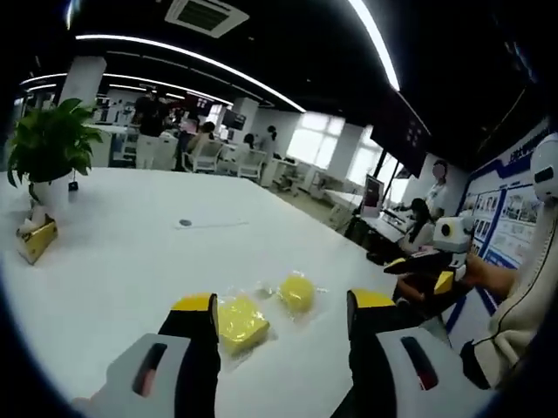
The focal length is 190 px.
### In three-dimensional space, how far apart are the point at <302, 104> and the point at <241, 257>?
It's about 569.8 centimetres.

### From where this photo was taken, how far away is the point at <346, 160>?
The camera is 488.1 centimetres from the point at <346, 160>.

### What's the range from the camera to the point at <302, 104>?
501.0 centimetres, roughly.

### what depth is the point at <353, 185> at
468.6 centimetres or so.

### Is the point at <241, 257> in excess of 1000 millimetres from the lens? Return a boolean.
false

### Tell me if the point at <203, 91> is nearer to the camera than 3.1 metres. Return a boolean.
false

